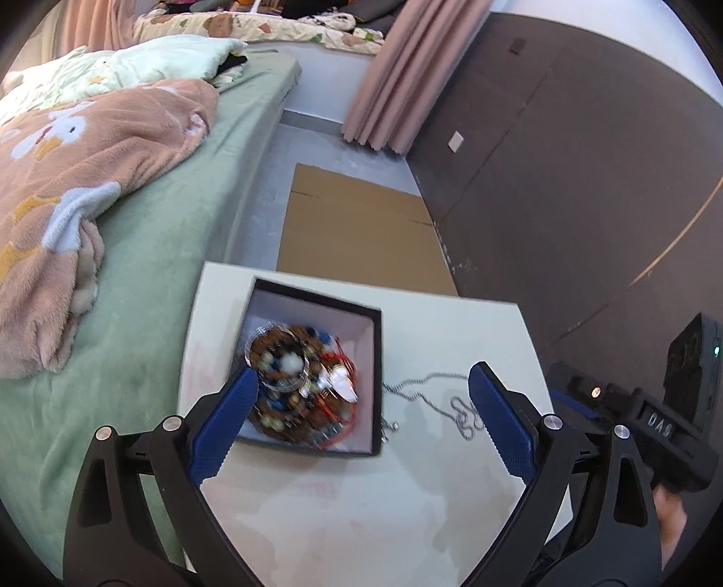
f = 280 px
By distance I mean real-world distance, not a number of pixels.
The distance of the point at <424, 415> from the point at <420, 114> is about 160.8 cm.
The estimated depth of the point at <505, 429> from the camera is 7.2 cm.
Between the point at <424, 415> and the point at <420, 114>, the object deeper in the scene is the point at <420, 114>.
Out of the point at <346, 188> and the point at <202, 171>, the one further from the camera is the point at <346, 188>.
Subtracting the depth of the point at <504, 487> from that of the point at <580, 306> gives 35.1 cm.
